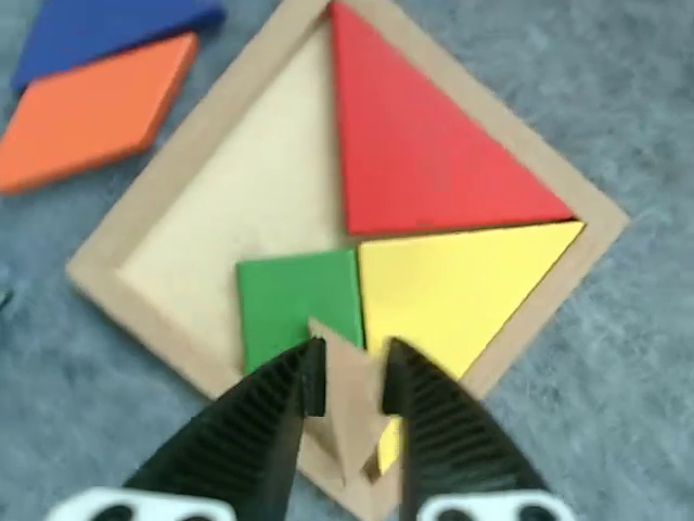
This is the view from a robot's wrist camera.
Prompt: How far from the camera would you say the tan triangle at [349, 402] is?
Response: Approximately 14.3 cm.

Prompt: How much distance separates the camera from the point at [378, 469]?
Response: I'd say 14.5 cm.

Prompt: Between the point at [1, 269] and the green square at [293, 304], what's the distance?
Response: 8.9 cm

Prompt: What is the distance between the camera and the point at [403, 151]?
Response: Close to 14.3 cm.

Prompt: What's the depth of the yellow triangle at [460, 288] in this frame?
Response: About 14.4 cm.

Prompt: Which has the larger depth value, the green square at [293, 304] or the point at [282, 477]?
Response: The green square at [293, 304] is the farther one.

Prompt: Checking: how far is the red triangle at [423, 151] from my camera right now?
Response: It's about 14.3 cm away.

